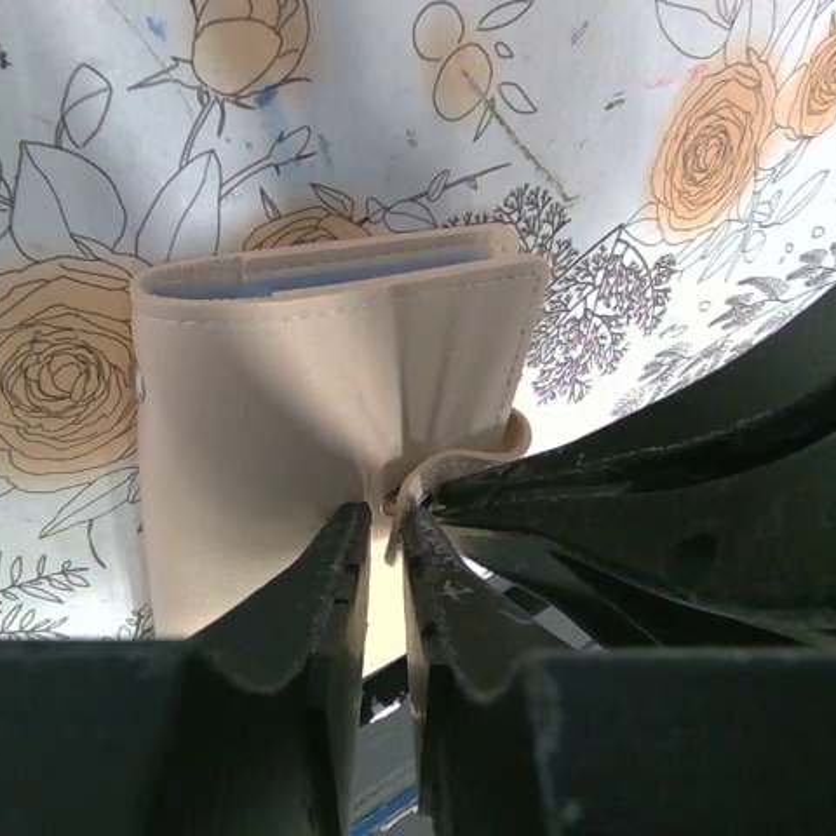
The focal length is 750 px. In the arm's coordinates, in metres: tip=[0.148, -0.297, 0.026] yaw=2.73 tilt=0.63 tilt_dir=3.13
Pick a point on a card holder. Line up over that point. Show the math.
Card holder: at (331, 356)
Where the gripper would land: (382, 520)
Error right in the image ≈ -0.009 m
Error up in the image ≈ 0.042 m
Image right, in the arm's axes = (cos(yaw), sin(yaw)) = (cos(2.73), sin(2.73)) = (-0.916, 0.400)
Image up, in the arm's axes = (-sin(yaw), cos(yaw)) = (-0.400, -0.916)
Move = error right × image right + error up × image up = -0.009 × (-0.916, 0.400) + 0.042 × (-0.400, -0.916) = (-0.009, -0.042) m
New position = tip + move = (0.148, -0.297) + (-0.009, -0.042) = (0.139, -0.339) m
Distance to move = √((-0.009)² + (-0.042)²) = 0.043 m
Lined up already (within 0.02 m)? 0.043 ≥ 0.02, so no
